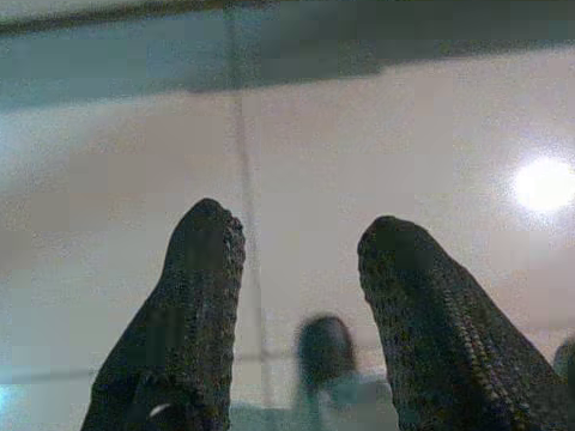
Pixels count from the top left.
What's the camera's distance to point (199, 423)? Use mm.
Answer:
The depth is 62mm.
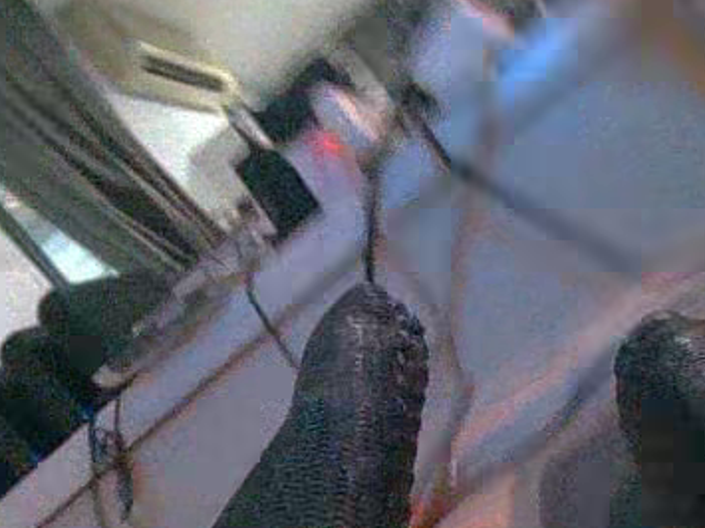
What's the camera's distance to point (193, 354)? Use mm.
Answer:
The depth is 597mm.
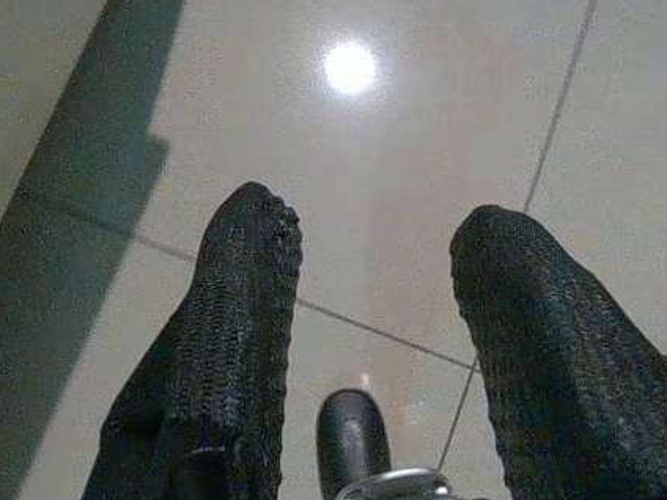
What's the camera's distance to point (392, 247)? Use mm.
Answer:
The depth is 639mm.
